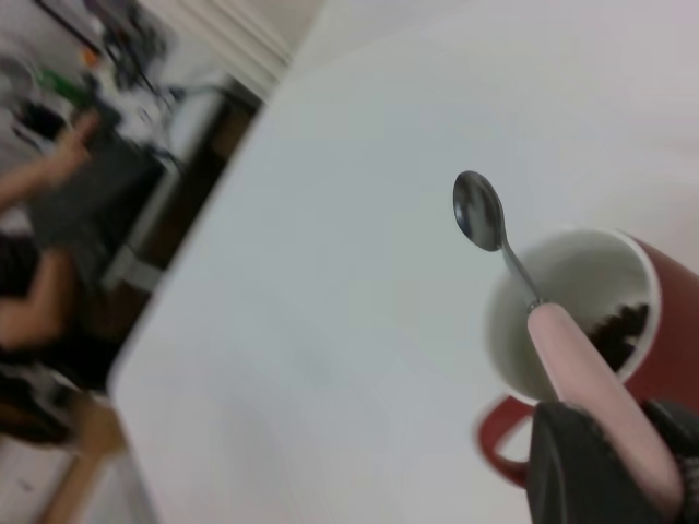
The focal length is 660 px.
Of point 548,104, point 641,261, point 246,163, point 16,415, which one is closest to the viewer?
point 641,261

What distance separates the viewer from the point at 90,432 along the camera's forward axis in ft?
7.832

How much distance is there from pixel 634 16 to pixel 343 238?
0.862ft

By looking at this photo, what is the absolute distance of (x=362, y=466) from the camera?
1.439 ft

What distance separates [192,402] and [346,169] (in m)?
0.267

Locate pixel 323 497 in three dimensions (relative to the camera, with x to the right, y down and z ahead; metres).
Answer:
(-0.014, 0.156, 0.455)

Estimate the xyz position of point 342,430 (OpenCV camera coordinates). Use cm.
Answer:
(-0.1, 11.4, 46.6)

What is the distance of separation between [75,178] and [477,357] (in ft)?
3.747

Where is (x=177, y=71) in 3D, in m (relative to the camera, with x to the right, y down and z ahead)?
(-0.339, -0.402, 1.366)

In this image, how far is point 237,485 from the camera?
21.11 inches

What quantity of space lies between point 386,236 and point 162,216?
75.7 centimetres

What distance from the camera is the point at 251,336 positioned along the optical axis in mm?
605

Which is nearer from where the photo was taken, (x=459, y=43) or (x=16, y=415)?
(x=459, y=43)

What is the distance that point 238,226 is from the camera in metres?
0.711

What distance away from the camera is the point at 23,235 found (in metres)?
1.712

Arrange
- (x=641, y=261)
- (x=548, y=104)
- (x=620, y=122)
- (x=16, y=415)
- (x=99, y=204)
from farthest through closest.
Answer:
1. (x=16, y=415)
2. (x=99, y=204)
3. (x=548, y=104)
4. (x=620, y=122)
5. (x=641, y=261)

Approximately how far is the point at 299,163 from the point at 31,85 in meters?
2.026

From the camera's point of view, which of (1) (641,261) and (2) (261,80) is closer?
(1) (641,261)

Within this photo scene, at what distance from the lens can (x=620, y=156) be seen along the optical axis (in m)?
0.380

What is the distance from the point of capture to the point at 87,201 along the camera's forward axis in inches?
47.08

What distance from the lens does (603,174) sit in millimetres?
383

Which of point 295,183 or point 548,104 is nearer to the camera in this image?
point 548,104

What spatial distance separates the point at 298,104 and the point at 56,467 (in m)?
2.392
